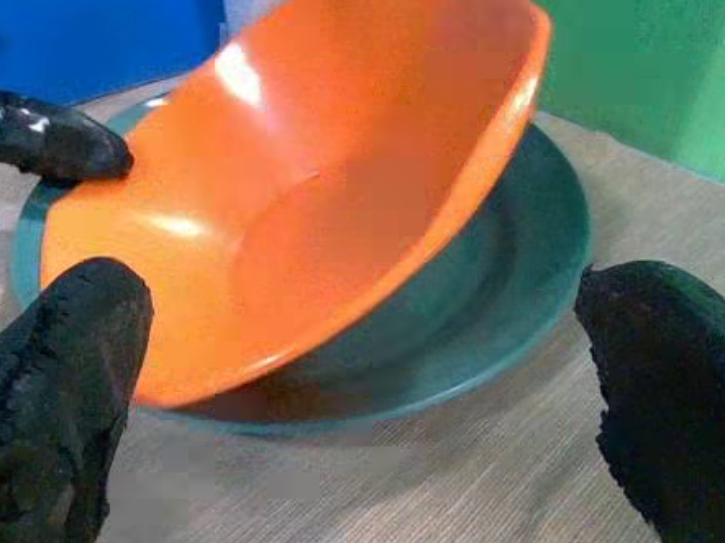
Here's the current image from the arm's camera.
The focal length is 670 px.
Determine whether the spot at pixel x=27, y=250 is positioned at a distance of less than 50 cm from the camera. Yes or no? Yes
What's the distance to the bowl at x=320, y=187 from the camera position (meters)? 0.30 m
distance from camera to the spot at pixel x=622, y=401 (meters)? 0.09 m
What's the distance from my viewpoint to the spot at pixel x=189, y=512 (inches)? 8 in
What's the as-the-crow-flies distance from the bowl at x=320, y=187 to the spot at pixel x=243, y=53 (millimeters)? 80 mm
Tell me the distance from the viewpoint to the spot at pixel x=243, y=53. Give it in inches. 12 in
